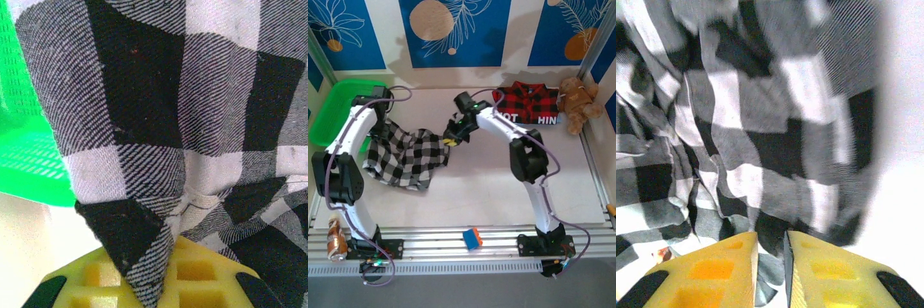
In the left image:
Query: checking depth order, the point at (43,250) or the point at (178,171) nearer the camera?
Result: the point at (178,171)
Query: Are the camera and the point at (40,225) separated by more than 20 centimeters? (Y/N)
Result: Y
Query: What's the length of the vector from the point at (43,250) to the point at (40,225)? (in centimeters)
Result: 4.4 centimeters
Query: I need the actual distance from the point at (165,185) to the point at (178,171), not the on-screen one. (in centimeters)
Result: 0.6 centimeters
Query: please estimate depth for the point at (156,244)
(in centimeters)
Result: 6.0 centimeters
